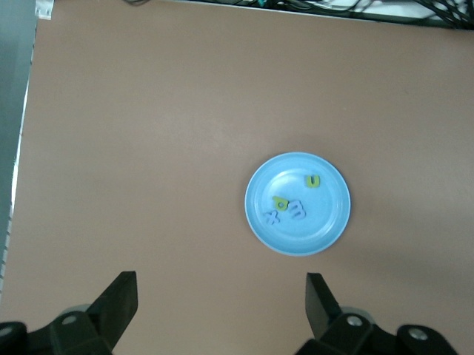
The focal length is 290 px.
Gripper needs to go left or right to reach the blue plate located at (x=297, y=195)?
right
Would the hand remain short of the blue plate located at (x=297, y=195) following a 900 millimeters forward move along its axis? Reply YES or NO.
NO
